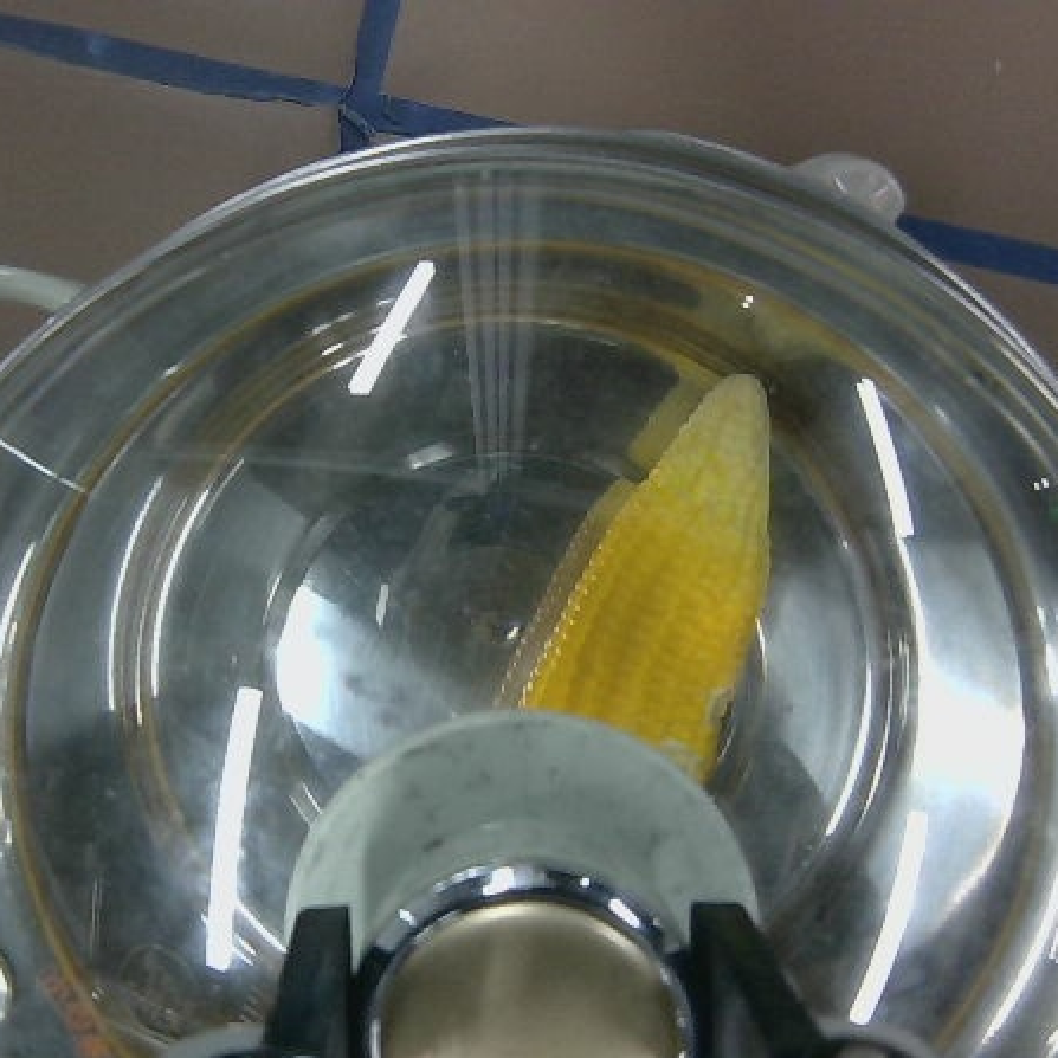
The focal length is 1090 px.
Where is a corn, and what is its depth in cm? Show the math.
Location: (640, 633)
Endpoints: (586, 520), (763, 593)
Apparent span = sqrt((763 - 586)^2 + (593 - 520)^2) = 191 px
Real span: about 4.3 cm
Depth = focal length * real span / apparent span = 1090 * 4.3 / 191 = 24.5 cm
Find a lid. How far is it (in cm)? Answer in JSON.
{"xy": [235, 538], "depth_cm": 23.8}
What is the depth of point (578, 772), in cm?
15.1
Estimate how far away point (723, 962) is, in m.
0.14
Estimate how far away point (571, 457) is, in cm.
24.9
